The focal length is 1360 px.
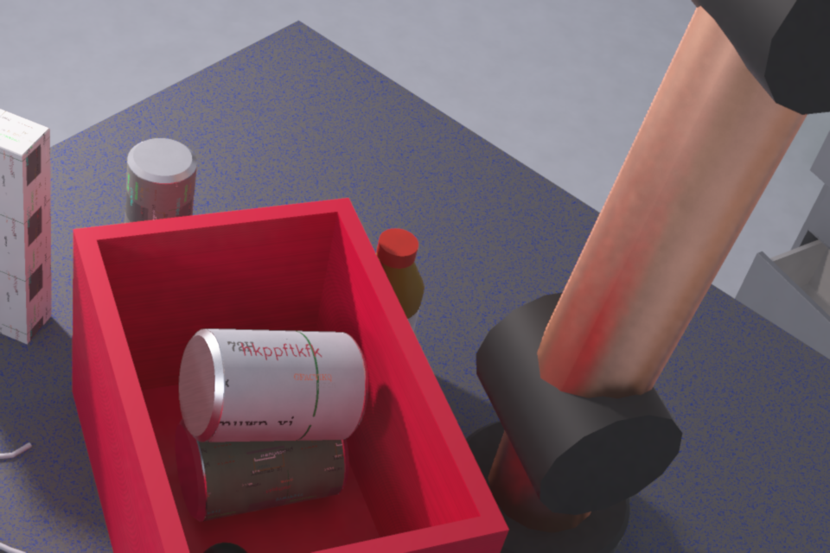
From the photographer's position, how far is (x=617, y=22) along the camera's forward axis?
320.6 cm

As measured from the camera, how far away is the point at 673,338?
0.860m

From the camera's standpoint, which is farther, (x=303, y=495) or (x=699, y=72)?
(x=303, y=495)

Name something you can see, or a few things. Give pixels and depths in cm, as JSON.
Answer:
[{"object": "can", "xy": [272, 385], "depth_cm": 87.9}]

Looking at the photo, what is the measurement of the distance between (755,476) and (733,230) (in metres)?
0.373

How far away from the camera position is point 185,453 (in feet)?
3.134

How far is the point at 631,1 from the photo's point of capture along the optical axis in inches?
129.30

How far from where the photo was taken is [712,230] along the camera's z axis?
0.788 meters

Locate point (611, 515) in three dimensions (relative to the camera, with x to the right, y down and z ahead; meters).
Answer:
(0.145, 0.177, 1.006)

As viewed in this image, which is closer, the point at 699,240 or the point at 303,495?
the point at 699,240

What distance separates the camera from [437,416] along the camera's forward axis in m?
0.865

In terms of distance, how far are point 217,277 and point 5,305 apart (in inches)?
7.08

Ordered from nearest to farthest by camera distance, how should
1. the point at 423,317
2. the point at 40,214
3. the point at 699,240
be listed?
the point at 699,240
the point at 40,214
the point at 423,317

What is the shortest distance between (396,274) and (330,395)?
148mm

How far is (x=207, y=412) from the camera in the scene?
873 mm

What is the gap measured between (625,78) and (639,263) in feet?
7.542

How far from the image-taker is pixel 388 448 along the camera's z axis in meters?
0.952

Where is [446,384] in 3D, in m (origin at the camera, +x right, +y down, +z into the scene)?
(0.026, 0.089, 1.116)
